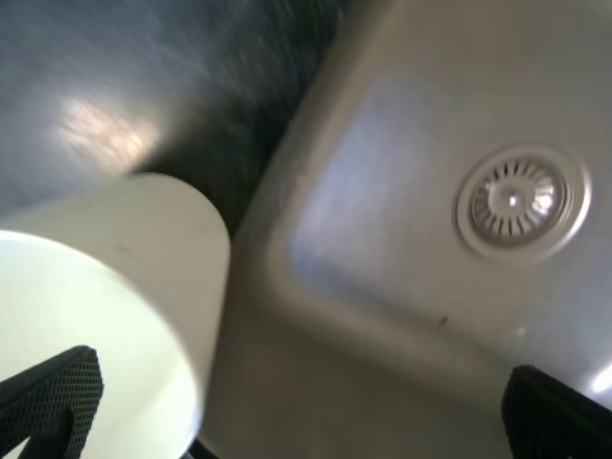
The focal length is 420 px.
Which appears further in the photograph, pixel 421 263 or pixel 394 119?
pixel 421 263

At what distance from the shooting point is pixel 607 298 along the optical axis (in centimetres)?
18.3

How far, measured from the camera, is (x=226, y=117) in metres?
0.153

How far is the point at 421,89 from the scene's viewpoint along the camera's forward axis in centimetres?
15.0

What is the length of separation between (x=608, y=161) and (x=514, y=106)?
0.148 feet

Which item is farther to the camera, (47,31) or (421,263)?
(421,263)

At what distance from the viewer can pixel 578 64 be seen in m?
0.147

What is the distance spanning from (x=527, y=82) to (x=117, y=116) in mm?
148

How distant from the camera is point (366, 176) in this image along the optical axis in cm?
16.2

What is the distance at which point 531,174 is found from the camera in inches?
6.38

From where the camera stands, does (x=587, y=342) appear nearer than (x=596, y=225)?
No

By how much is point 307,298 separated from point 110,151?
3.90 inches

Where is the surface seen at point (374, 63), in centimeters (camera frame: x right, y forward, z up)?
(2.4, 14.7, 5.8)

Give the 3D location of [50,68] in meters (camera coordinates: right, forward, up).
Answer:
(-0.090, 0.146, 0.057)

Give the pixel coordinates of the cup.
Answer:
[63, 306]

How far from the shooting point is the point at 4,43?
0.143m

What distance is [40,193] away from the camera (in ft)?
0.536

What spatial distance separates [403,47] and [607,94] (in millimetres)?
76
